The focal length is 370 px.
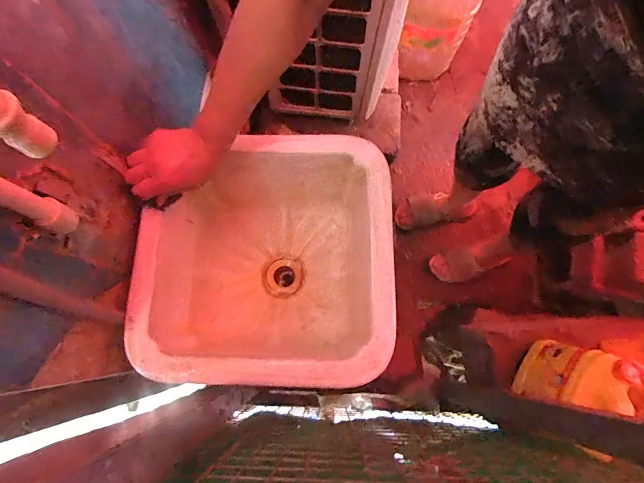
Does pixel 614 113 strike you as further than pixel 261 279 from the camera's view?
No

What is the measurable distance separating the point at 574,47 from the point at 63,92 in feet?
1.940

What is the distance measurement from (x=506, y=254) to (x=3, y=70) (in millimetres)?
1132

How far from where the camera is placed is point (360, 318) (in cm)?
59.6

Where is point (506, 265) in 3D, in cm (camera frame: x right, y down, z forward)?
(54.4, 6.9, 108.6)

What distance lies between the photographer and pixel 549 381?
615 millimetres

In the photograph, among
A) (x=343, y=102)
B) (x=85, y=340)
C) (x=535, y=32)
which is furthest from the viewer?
(x=343, y=102)

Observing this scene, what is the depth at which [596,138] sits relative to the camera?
49.8 cm

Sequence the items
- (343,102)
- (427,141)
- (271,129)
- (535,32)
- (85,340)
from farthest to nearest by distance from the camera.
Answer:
(427,141) > (271,129) > (343,102) > (535,32) > (85,340)

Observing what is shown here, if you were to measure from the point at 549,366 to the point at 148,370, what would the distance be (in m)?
0.628

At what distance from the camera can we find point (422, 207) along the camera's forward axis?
1.104m

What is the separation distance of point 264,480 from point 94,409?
29.8 cm

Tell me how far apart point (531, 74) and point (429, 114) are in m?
0.764

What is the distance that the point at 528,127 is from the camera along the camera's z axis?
588 mm

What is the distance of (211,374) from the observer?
0.446m

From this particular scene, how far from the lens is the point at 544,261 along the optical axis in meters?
1.054

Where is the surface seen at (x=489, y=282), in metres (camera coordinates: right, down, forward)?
(0.500, 0.123, 1.102)

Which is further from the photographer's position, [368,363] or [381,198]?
[381,198]

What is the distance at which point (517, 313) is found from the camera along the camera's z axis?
1.085 metres

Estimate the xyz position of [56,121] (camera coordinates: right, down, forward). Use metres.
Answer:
(-0.256, -0.115, 0.355)

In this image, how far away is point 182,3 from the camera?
23.82 inches

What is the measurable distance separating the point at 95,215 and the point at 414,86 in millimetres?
1076

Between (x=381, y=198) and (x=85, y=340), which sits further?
(x=381, y=198)
